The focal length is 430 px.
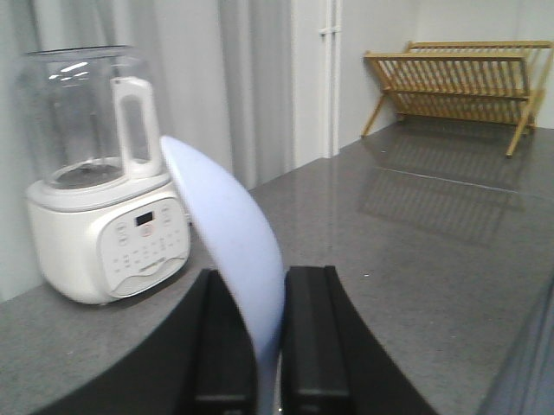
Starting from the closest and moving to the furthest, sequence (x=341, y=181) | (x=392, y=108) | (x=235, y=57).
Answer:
(x=235, y=57) < (x=341, y=181) < (x=392, y=108)

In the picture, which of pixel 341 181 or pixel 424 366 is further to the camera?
pixel 341 181

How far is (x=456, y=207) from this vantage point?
90.3cm

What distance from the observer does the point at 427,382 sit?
49.4 cm

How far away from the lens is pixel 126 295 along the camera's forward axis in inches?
24.99

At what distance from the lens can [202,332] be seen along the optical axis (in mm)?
90

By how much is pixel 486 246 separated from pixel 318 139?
1.961 ft

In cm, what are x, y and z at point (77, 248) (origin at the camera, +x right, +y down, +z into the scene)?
(-26.3, 8.2, 59.6)

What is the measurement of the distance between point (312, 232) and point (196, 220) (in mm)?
758

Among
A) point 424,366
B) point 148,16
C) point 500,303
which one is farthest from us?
point 148,16

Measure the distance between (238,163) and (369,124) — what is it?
0.58 metres

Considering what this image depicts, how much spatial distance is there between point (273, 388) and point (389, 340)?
20.02 inches

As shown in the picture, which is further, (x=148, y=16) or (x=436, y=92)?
(x=436, y=92)

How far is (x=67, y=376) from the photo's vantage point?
0.53 metres

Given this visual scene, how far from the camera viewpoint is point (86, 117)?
0.61 meters

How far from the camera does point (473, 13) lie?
1431 mm

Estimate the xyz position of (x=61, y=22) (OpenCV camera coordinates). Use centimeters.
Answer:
(-32.4, -26.4, 67.7)

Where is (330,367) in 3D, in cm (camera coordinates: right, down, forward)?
(1.2, 3.3, 8.0)

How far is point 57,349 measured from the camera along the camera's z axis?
22.67 inches

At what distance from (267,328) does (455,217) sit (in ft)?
2.80

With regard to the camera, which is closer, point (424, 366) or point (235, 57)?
point (424, 366)

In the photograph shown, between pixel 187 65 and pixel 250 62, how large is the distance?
0.583 feet

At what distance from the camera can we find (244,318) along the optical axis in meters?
0.09
